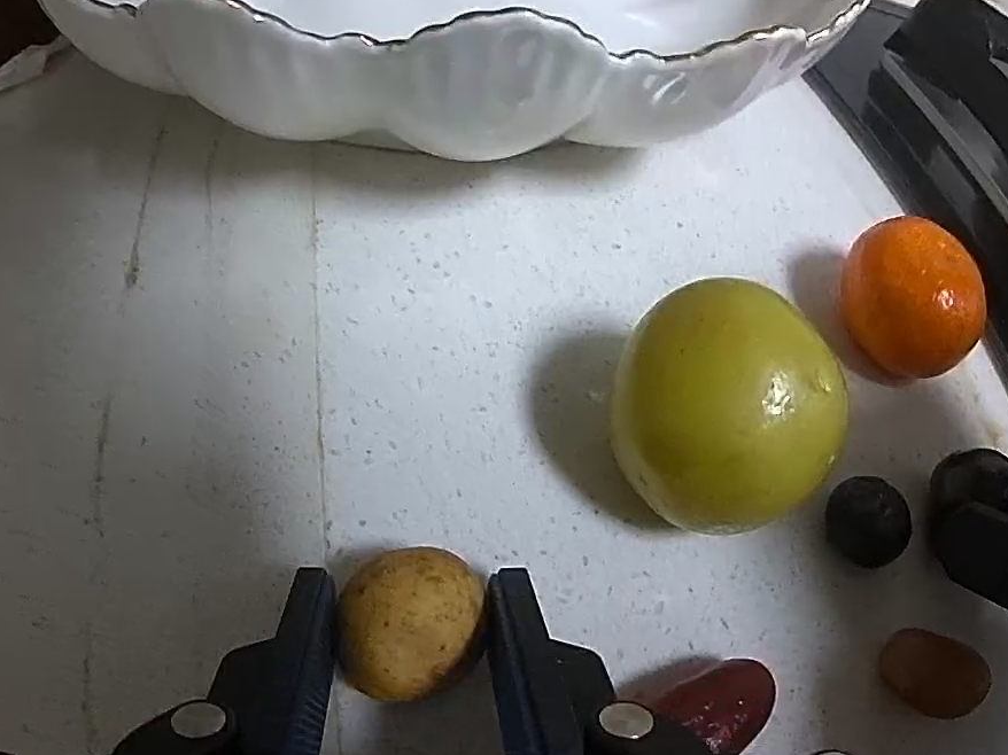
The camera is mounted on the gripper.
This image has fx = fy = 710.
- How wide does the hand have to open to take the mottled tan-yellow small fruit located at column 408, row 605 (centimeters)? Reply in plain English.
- 2.2 cm
